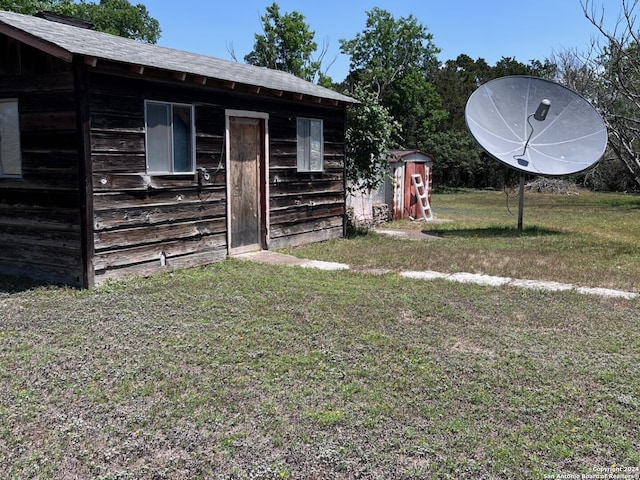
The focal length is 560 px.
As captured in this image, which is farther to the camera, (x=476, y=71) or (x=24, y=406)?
(x=476, y=71)

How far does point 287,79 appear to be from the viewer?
1152 cm

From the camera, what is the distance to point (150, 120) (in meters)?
7.65

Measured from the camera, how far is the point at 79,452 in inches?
122

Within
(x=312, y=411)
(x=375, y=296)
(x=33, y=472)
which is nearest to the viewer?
(x=33, y=472)

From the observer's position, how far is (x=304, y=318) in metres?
5.65

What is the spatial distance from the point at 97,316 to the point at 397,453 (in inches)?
149

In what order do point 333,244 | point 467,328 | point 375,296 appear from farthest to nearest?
1. point 333,244
2. point 375,296
3. point 467,328

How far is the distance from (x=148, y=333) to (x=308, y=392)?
200 cm

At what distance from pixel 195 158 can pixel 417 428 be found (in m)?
6.01

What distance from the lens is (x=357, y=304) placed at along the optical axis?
624 cm

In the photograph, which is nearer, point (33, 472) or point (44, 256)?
point (33, 472)

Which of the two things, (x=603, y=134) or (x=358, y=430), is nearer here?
(x=358, y=430)

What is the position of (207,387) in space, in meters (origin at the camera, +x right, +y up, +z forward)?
(-0.79, -1.04, 3.95)

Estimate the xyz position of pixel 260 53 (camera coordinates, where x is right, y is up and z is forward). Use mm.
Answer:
(-4216, 13215, 39844)

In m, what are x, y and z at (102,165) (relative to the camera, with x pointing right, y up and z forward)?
(-2.71, 0.93, 7.00)

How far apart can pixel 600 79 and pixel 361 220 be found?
6987mm

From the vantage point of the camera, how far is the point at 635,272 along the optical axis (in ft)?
27.2

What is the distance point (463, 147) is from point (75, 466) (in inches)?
1348

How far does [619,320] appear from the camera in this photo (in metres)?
5.66

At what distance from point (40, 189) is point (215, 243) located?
8.63 ft

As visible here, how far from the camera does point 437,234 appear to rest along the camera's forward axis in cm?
1298

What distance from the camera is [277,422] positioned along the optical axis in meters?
3.43
